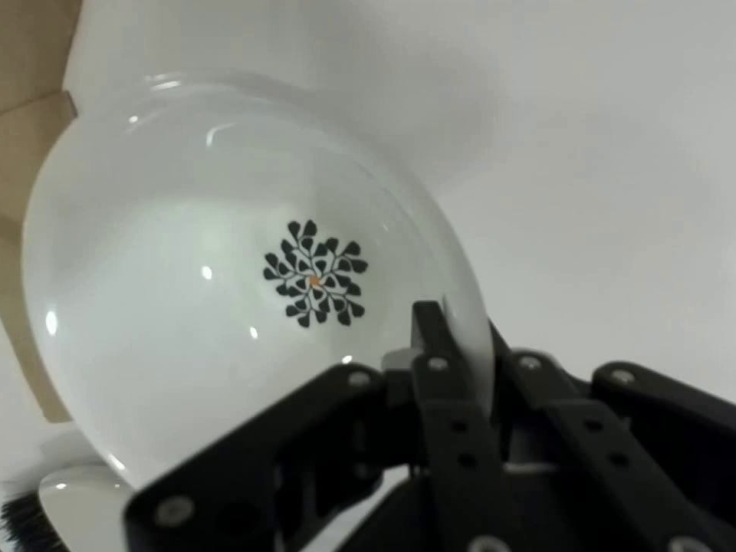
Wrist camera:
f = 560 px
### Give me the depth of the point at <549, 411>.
10.3 cm

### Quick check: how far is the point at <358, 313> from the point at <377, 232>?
3.3 cm

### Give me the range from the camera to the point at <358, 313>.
20.8 cm

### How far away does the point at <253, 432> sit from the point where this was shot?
10.2 cm

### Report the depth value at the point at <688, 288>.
19.6 cm

